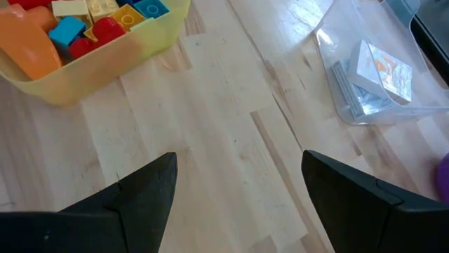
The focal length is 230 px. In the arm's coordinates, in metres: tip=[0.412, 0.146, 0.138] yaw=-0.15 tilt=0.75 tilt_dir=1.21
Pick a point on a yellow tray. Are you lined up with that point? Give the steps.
Yellow tray: at (63, 87)
Spot straight below the gripper: (206, 192)
Offset right in the image ≈ -0.135 m
Offset up in the image ≈ 0.080 m
Image right, in the arm's axes = (cos(yaw), sin(yaw)) = (cos(-0.15), sin(-0.15)) = (0.989, -0.149)
Image up, in the arm's axes = (-sin(yaw), cos(yaw)) = (0.149, 0.989)
Move = offset right * image right + offset up * image up = -0.135 * (0.989, -0.149) + 0.080 * (0.149, 0.989) = (-0.122, 0.099) m
New position = tip + move = (0.412, 0.146) + (-0.122, 0.099) = (0.290, 0.245) m
Distance to move = sqrt((-0.122)^2 + 0.099^2) = 0.157 m
Lined up (within 0.02 m)? 0.157 >= 0.02, so no
